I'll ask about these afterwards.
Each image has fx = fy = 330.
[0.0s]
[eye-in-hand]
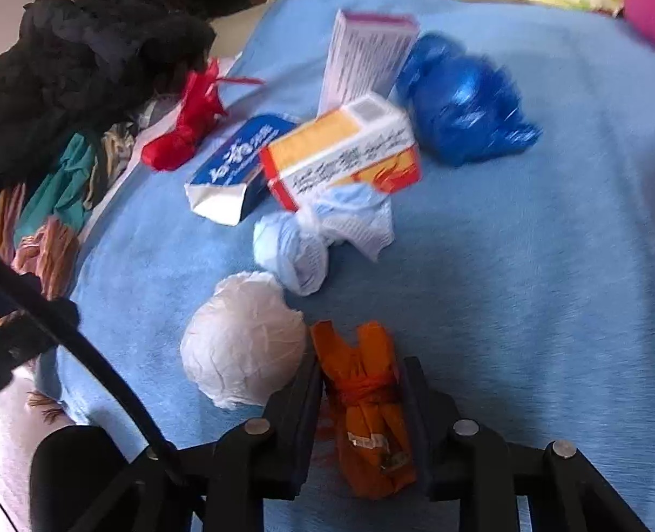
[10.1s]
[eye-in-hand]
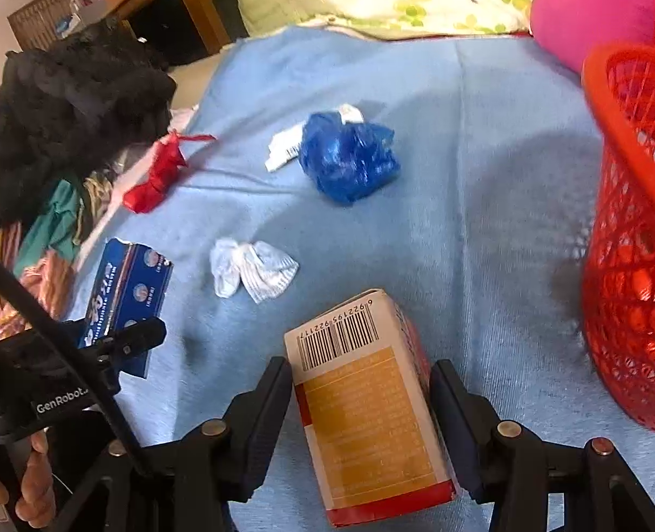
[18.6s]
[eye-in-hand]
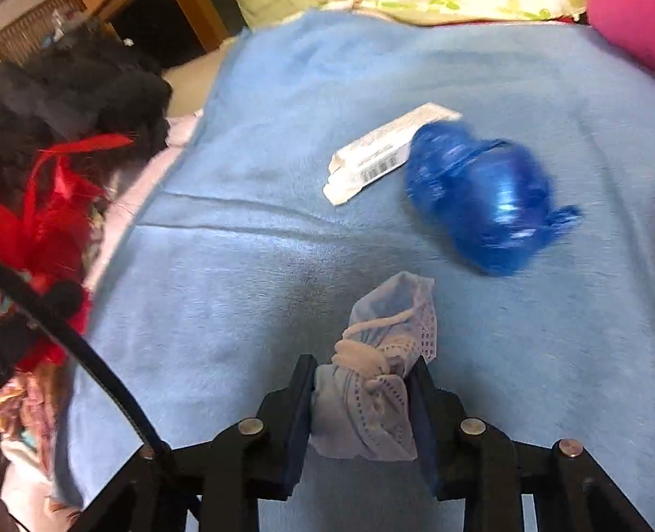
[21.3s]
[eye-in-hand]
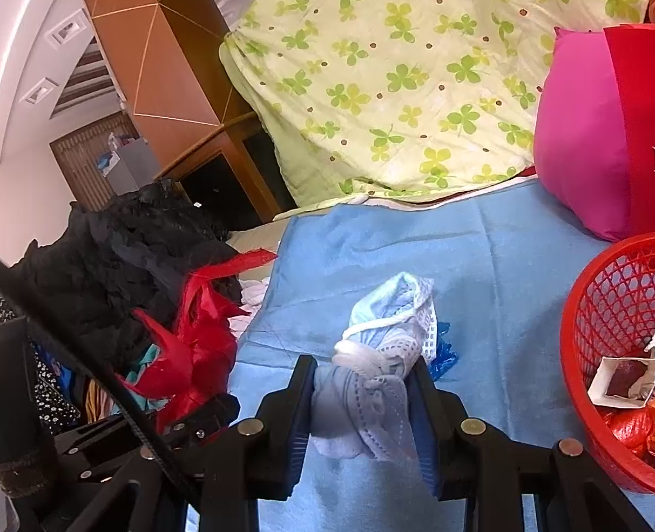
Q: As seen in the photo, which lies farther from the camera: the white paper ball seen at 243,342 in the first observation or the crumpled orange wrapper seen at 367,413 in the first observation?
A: The white paper ball
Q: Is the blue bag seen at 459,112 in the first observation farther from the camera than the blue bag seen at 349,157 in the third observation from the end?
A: No
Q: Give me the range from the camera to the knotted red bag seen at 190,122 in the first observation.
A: Approx. 30.7 centimeters
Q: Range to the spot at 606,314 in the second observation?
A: Approx. 11.6 centimeters
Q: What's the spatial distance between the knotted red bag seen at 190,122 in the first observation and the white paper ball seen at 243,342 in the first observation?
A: Approx. 27.8 centimeters
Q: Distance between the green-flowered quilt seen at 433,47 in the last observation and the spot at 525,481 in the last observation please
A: Approx. 107.4 centimeters
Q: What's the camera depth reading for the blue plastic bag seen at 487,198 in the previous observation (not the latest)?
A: Approx. 13.3 centimeters
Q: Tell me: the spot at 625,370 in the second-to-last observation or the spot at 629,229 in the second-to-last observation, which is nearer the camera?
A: The spot at 625,370 in the second-to-last observation
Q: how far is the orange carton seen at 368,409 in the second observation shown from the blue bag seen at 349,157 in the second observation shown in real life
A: Approx. 19.4 centimeters
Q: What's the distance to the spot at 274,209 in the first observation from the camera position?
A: Approx. 22.1 centimeters
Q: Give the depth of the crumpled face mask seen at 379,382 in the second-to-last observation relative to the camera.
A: Approx. 9.8 centimeters
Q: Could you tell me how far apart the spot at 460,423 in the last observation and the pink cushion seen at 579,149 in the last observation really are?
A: Approx. 52.0 centimeters
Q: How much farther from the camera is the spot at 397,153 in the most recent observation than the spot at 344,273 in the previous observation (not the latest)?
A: 69.8 centimeters
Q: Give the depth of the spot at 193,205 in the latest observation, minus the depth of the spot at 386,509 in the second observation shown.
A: 105.5 centimeters
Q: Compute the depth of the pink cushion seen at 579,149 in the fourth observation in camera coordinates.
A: Approx. 38.3 centimeters
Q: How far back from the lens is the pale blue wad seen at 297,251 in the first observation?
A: Approx. 16.1 centimeters
